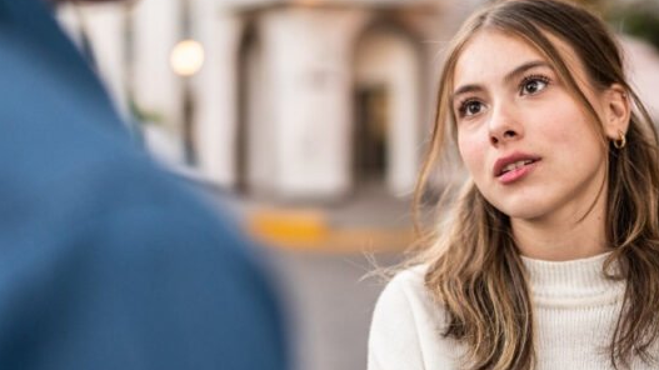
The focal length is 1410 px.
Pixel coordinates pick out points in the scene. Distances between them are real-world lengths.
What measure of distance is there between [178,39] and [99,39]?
15.1ft

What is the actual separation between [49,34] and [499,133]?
1385 millimetres

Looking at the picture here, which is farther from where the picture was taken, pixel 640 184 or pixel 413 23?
pixel 413 23

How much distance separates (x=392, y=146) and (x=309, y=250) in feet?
39.4

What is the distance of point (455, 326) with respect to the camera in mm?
2163

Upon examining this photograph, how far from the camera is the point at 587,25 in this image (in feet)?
7.29

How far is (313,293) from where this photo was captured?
676 inches

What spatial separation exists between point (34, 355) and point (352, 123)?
36069 mm

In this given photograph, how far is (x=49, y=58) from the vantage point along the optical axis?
79 centimetres

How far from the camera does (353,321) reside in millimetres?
14101

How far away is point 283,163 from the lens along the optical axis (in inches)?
1394

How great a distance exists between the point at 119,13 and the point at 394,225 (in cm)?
1707

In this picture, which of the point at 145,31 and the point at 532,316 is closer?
the point at 532,316

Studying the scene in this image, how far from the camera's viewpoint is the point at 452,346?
7.06ft

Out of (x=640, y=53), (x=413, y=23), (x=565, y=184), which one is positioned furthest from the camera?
(x=413, y=23)

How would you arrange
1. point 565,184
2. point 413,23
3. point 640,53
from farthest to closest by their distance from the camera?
point 413,23
point 640,53
point 565,184

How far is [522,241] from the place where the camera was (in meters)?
2.23

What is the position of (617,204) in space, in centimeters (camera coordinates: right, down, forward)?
(46, 3, 226)

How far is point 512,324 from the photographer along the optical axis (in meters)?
2.08

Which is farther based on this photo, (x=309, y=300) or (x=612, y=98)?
(x=309, y=300)

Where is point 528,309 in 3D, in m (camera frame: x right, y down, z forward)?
(0.30, 0.19, 2.12)

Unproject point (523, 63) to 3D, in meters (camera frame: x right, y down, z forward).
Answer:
(0.29, -0.19, 2.14)

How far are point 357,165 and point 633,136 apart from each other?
3456 cm
